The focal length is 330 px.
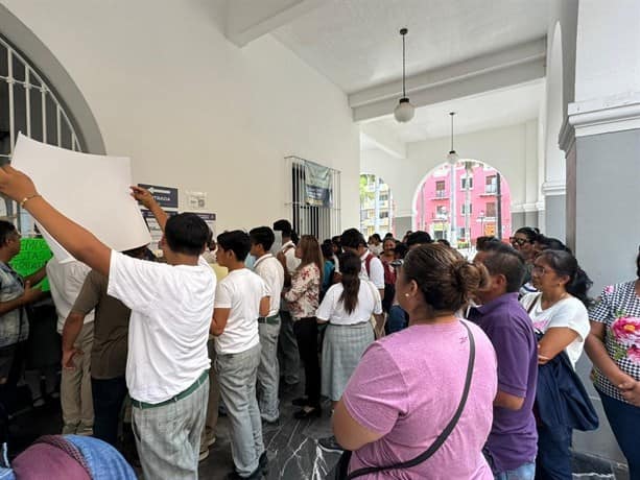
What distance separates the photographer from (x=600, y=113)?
1.96 meters

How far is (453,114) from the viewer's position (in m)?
7.98

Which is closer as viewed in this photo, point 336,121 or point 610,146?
point 610,146

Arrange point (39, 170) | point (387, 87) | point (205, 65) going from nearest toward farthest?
point (39, 170), point (205, 65), point (387, 87)

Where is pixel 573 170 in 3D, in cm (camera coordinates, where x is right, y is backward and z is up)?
(166, -219, 45)

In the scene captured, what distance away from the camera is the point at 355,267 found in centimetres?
229

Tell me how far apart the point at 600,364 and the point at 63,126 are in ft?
13.3

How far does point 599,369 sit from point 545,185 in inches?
143

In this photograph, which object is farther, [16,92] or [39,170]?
[16,92]

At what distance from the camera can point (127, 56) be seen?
3.07 m

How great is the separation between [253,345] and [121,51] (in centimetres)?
291

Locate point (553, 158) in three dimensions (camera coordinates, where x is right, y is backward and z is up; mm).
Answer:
(3034, -4339, 1064)

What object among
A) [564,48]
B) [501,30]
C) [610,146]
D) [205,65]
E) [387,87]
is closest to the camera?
[610,146]

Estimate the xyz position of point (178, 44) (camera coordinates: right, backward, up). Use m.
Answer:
(-1.48, -3.50, 2.05)

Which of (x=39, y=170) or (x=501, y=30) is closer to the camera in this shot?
(x=39, y=170)

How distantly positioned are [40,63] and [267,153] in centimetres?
256

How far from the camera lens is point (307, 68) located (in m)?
5.60

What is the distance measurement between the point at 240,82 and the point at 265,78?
0.55 m

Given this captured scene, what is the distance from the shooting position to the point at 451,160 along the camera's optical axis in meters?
8.12

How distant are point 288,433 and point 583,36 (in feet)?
10.6

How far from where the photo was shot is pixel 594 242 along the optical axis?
201 centimetres

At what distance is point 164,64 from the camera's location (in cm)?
338

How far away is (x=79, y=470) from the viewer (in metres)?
0.51
